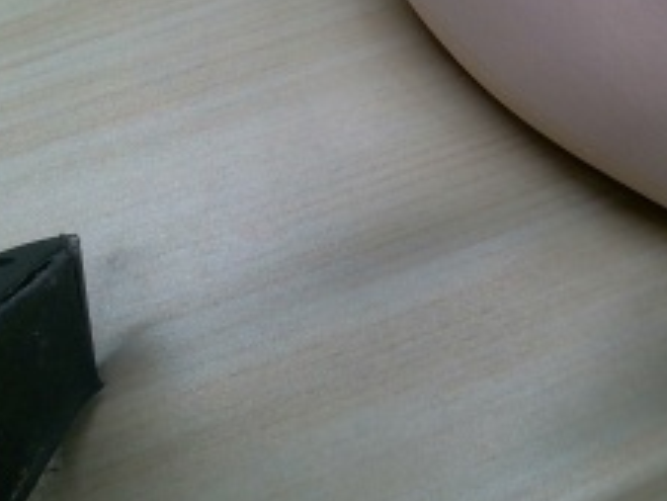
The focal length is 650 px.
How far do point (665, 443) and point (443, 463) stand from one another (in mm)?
33

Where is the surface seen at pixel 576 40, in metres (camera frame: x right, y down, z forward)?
(0.038, -0.033, 0.098)

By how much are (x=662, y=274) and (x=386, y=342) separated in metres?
0.047

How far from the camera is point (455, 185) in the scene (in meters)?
0.113

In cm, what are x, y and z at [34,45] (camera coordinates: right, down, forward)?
(-5.9, -4.1, 12.7)

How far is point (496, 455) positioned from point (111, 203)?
7.5cm

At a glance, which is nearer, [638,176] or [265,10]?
[638,176]

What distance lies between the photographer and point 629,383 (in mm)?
98

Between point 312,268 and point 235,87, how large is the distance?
1.58 inches

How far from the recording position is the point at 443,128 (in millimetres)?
118

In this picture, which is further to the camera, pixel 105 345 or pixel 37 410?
pixel 105 345

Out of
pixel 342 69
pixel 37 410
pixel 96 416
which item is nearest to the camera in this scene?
pixel 37 410

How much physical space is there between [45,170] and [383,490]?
0.261 feet

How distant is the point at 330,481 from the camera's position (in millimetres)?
94

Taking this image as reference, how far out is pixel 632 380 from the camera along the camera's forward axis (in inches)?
3.88

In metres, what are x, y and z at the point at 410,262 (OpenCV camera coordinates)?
(0.013, 0.002, 0.107)

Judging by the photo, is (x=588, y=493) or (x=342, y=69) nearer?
(x=588, y=493)

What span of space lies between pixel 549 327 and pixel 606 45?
0.146 feet

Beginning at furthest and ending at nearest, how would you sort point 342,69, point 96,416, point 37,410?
point 342,69 > point 96,416 > point 37,410

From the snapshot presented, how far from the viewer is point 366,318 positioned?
0.339 feet

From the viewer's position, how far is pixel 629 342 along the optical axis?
0.331 ft

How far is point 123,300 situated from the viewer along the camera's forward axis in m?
0.105

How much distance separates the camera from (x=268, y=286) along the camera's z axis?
0.106 metres
